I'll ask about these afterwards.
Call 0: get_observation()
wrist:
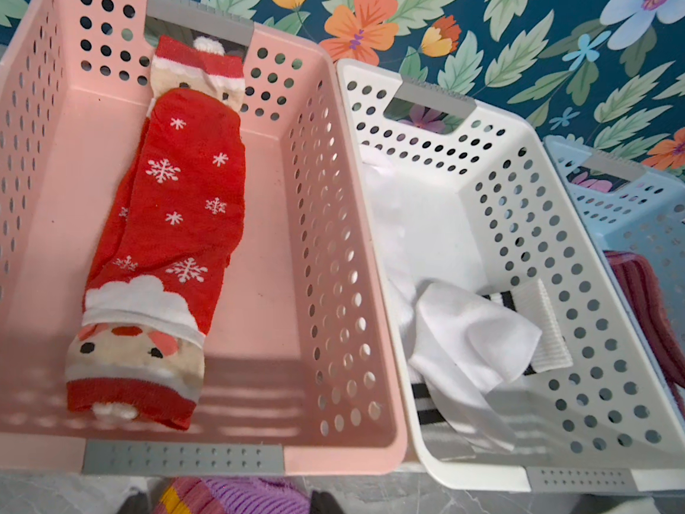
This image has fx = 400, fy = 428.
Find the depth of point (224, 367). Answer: Roughly 246 millimeters
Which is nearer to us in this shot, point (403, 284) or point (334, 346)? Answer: Point (334, 346)
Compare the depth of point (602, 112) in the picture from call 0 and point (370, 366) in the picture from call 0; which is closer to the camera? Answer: Point (370, 366) in the picture from call 0
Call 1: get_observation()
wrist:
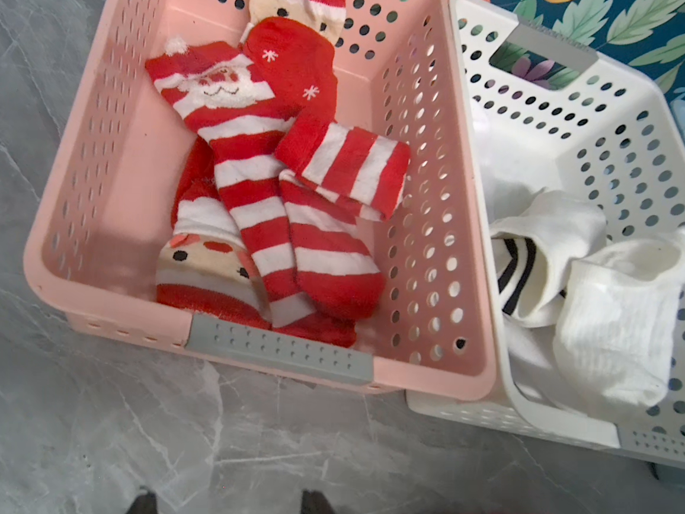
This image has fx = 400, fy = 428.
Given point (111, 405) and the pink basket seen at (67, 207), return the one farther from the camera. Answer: Point (111, 405)
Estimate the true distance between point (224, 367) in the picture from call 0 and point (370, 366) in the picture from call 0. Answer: Roughly 94 millimeters
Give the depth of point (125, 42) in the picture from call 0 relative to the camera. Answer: Roughly 282 millimeters
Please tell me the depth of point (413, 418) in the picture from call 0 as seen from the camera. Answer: Roughly 203 millimeters
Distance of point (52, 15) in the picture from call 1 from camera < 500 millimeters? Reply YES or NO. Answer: YES
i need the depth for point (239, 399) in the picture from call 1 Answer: Roughly 221 millimeters
